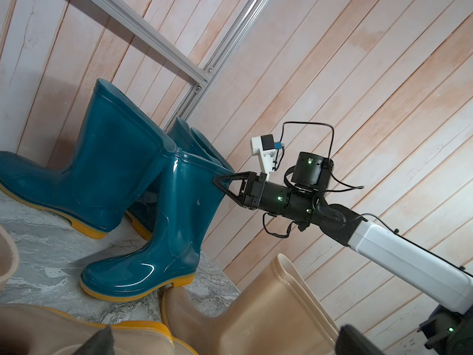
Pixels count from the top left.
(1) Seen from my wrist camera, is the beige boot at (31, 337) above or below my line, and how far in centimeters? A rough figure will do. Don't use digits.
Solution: Down eleven centimetres
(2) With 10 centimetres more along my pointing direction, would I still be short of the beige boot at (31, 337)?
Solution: No
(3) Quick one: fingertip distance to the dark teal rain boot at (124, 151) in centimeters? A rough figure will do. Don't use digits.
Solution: Forty centimetres
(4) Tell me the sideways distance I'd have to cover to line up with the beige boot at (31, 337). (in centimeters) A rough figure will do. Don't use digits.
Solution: Left seventeen centimetres
